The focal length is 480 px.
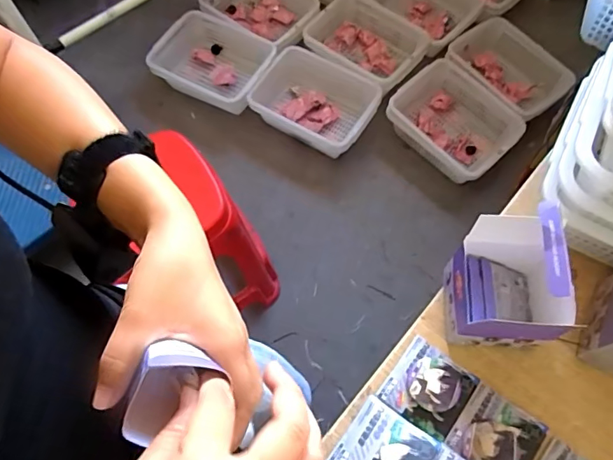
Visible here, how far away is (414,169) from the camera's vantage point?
1.47 metres

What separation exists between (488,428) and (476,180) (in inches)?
39.77

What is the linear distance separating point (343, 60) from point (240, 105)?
1.163ft

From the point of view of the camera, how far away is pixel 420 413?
50.1 cm

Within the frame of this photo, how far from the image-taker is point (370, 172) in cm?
147.1

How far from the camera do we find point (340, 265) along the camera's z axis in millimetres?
1347

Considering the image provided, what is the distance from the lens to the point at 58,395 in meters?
0.27

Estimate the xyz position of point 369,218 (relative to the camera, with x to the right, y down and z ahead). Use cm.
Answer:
(18.7, -3.5, 141.4)

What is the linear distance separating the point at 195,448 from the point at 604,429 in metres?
0.49

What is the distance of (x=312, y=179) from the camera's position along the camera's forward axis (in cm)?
147.2

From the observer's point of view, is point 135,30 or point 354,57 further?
point 135,30

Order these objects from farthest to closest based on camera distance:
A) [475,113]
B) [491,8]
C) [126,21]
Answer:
[126,21] → [491,8] → [475,113]

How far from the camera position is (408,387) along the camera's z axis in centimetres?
51.1

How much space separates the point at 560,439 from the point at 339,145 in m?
1.05

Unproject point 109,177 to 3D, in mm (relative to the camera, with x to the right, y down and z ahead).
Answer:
(-123, -33, 304)

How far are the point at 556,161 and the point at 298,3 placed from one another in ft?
4.60

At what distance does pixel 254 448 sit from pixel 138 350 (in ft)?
0.26

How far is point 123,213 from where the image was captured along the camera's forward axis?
0.30m

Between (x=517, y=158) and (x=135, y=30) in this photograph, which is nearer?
(x=517, y=158)

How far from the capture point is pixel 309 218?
1409mm

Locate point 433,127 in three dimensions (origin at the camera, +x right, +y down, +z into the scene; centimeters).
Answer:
(39.6, -31.8, 148.8)

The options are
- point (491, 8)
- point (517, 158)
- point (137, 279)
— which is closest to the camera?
point (137, 279)
